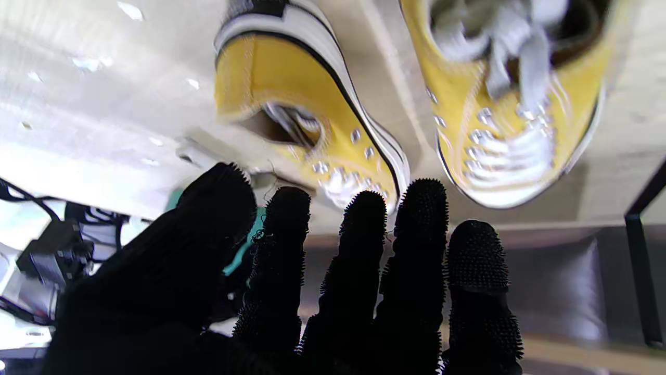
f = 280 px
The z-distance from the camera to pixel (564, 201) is 33.5 centimetres.
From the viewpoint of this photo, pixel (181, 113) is 25.9 centimetres away.
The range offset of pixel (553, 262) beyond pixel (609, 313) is 5.9 centimetres.
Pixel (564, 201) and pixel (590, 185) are 5.4 centimetres apart.
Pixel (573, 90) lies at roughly 10.7 centimetres from the camera.
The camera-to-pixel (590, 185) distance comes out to 28.6 centimetres.
